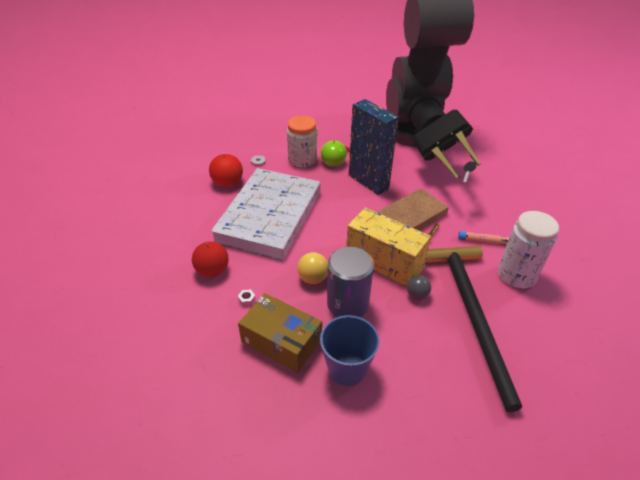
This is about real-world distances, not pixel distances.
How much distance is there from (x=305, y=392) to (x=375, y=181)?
50.2 cm

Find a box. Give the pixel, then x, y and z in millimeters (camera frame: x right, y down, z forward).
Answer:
[372, 145], at (109, -196, 1022)

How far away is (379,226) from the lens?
892 millimetres

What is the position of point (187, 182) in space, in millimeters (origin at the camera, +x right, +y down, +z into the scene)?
(-299, -130, 1115)

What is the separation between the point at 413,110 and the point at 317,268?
0.49m

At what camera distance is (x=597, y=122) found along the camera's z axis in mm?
1315

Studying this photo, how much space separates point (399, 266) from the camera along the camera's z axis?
877 mm

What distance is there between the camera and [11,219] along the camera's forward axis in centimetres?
102.1

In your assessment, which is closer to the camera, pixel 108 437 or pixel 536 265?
pixel 108 437

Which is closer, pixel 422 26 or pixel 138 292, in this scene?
pixel 138 292

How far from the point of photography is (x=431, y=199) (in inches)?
41.08

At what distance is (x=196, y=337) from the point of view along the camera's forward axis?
81.5 centimetres

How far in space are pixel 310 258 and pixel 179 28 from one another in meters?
1.28

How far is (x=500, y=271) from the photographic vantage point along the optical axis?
90.4 centimetres

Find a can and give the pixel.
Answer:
[349,281]

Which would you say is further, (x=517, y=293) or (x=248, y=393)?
(x=517, y=293)

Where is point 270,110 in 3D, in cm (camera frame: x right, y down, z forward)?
(-13.5, -35.4, 134.9)

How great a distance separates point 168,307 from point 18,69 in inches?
44.64

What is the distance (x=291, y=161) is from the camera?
115.1 cm
